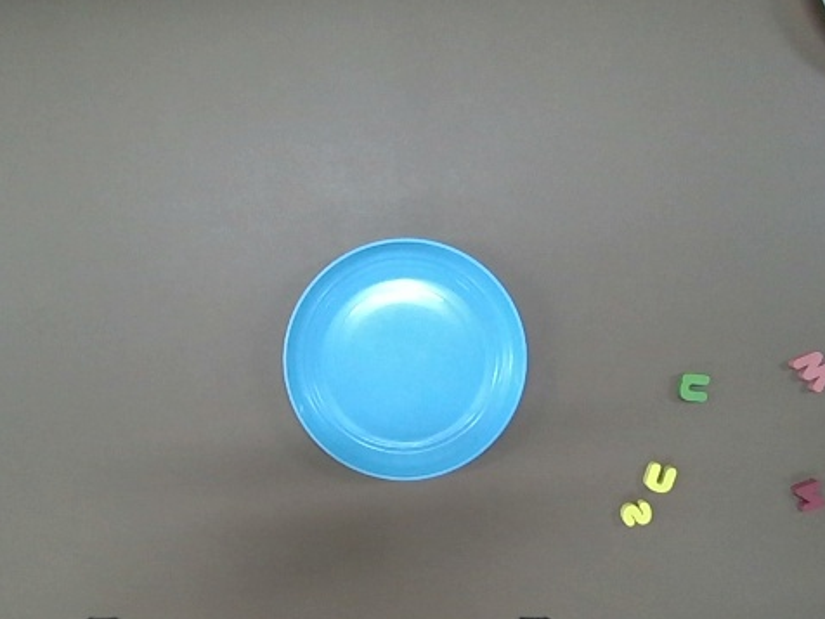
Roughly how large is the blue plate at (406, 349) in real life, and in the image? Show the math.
Real size ≈ 19.6 cm
Edges: (319, 444), (490, 274)
Size in pixels = √((490 − 319)² + (444 − 274)²) = 241 px
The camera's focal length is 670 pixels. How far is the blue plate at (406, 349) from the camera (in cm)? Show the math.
Distance = focal length × real size ÷ size in pixels = 670 × 19.6 ÷ 241 = 54.5 cm
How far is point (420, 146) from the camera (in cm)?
55.0
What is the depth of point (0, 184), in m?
0.556
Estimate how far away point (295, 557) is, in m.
0.592
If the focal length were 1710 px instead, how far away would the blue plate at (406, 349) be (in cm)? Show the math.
Distance = focal length × real size ÷ size in pixels = 1710 × 19.6 ÷ 241 = 139.1 cm
